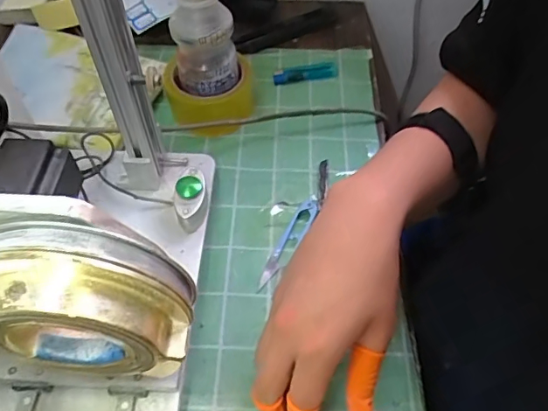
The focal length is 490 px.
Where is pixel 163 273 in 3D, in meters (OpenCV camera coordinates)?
(-0.057, 0.035, 0.252)

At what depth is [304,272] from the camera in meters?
0.319

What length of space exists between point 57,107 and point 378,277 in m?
0.425

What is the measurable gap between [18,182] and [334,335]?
247 millimetres

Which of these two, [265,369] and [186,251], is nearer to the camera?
[265,369]

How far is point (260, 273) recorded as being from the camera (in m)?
0.447

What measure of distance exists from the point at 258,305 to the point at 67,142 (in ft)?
0.889

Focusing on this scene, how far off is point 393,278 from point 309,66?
1.183 ft

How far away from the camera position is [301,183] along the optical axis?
50.6cm

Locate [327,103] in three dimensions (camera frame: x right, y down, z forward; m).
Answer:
(0.066, -0.125, 0.597)

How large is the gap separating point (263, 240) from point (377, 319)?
17.7 centimetres

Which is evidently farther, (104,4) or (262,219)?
(262,219)

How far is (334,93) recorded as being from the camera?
0.596m

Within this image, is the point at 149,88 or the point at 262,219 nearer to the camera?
the point at 149,88

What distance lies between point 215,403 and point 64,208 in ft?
0.719

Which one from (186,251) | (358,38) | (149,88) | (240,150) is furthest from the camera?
(358,38)

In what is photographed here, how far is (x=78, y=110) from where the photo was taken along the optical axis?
0.537 meters

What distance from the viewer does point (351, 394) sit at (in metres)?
0.325

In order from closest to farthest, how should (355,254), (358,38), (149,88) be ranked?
(355,254)
(149,88)
(358,38)

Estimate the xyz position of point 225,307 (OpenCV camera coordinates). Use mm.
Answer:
(-42, 89, 426)

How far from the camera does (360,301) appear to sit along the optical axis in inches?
11.99

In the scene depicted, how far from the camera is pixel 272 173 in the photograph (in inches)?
20.23

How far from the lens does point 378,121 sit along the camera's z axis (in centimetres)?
55.8
